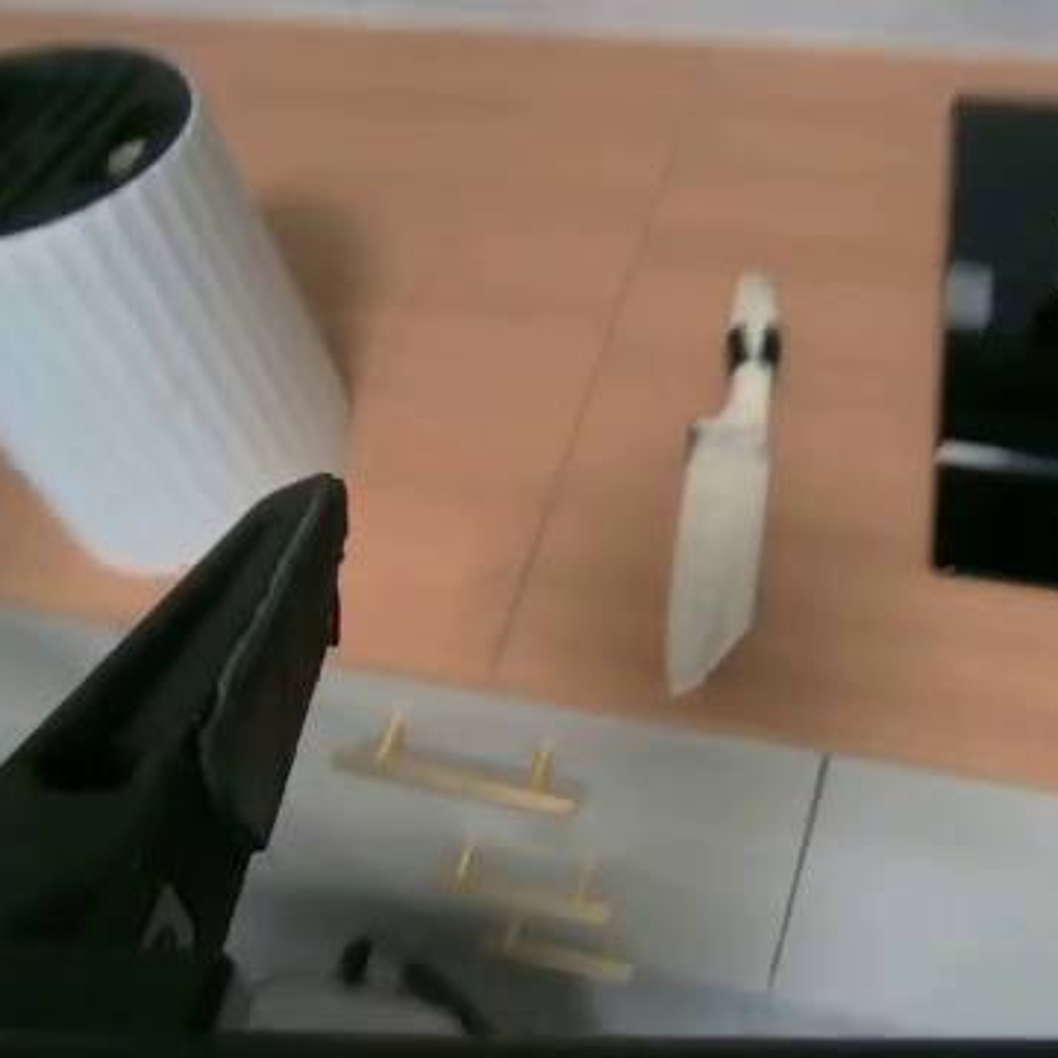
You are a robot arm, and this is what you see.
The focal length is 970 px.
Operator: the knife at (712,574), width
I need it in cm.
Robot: Around 4.1 cm, I'd say.
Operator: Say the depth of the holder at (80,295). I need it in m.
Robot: About 0.364 m from the camera.
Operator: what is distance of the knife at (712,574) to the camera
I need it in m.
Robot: It's about 0.453 m away.
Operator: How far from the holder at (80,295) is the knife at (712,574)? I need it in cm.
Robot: About 28.2 cm, straight-line.
